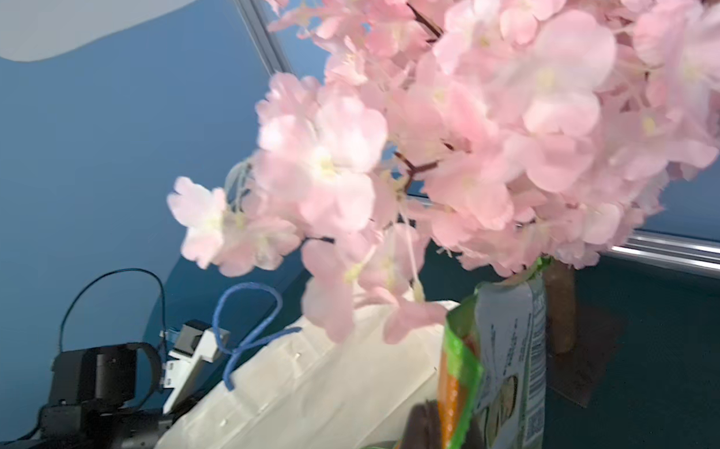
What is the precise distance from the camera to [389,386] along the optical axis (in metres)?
0.447

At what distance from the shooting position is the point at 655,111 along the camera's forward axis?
134 mm

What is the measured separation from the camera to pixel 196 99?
754 millimetres

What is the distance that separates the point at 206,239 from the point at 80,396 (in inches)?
14.20

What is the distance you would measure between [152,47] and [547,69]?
729mm

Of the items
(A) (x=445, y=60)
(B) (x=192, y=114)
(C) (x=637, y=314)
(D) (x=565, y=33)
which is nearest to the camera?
(D) (x=565, y=33)

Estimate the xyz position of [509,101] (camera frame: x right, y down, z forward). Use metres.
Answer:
(0.057, -0.044, 0.139)

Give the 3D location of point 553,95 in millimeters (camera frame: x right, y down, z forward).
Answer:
(71, -44, 131)

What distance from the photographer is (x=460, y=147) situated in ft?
0.559

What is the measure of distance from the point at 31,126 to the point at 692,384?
3.090ft

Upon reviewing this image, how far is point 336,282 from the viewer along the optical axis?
16.5 cm

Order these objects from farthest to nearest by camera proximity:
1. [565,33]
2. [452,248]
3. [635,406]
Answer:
1. [635,406]
2. [452,248]
3. [565,33]

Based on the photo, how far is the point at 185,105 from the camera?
745 millimetres

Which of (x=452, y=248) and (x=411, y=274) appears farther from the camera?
(x=452, y=248)

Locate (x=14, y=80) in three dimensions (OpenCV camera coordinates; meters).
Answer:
(-0.452, -0.180, 0.597)

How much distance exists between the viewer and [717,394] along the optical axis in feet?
1.365

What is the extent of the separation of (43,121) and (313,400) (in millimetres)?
538

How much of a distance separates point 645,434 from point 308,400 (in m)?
0.398

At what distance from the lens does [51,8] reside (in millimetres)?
608

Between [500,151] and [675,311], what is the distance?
560 millimetres

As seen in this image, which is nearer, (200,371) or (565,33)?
(565,33)

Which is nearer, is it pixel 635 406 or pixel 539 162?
pixel 539 162

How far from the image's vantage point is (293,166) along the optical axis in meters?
0.146
